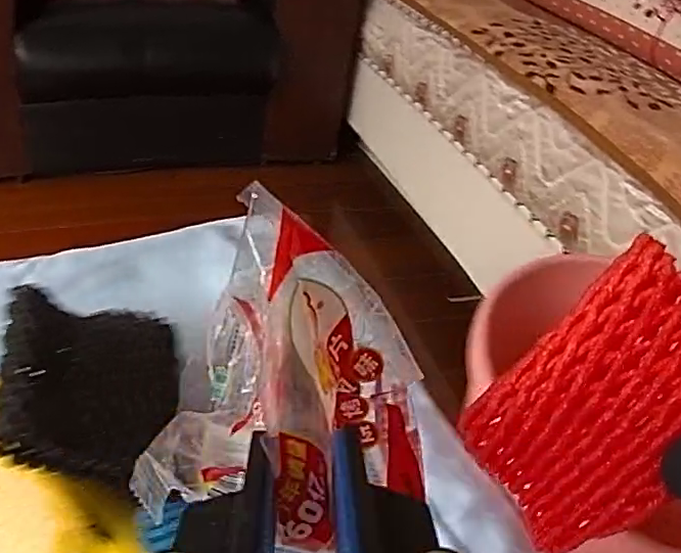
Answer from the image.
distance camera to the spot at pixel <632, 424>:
0.162 m
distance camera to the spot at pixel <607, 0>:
0.973 m
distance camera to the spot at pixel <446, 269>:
1.267 m
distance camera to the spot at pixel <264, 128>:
1.388 m
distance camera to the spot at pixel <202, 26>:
1.226 m
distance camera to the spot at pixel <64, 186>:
1.285 m
